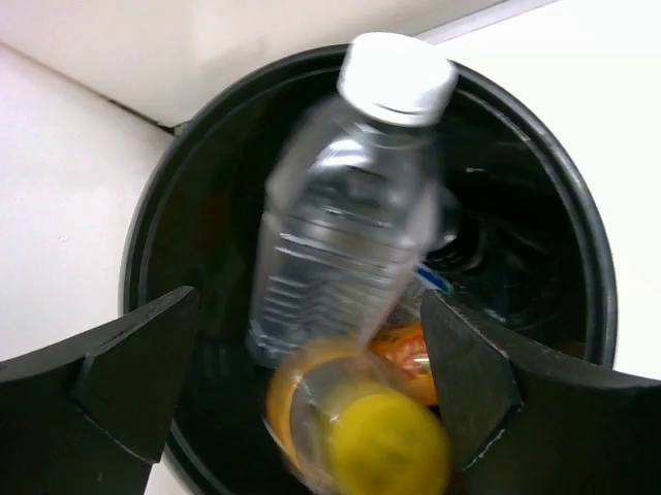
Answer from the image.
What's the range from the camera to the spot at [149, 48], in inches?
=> 17.5
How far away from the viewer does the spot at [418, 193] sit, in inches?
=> 7.0
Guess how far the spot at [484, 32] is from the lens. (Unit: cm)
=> 43.2
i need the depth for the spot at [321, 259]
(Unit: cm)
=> 20.0
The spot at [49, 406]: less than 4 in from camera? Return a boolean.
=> True
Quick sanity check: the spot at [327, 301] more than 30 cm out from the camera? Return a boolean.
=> False
